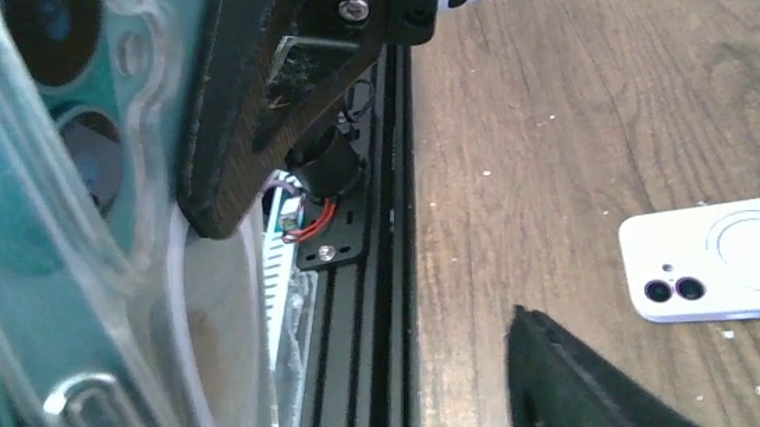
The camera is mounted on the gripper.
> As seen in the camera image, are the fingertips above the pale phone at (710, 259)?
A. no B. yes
A
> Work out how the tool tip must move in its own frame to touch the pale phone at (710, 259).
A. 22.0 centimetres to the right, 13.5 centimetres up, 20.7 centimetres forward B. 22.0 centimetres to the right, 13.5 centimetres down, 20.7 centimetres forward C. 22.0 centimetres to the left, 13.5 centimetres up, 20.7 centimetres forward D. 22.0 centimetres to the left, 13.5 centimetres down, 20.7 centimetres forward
B
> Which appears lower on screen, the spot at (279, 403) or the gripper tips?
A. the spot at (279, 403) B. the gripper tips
A
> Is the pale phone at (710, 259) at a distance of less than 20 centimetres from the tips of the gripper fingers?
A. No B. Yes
A
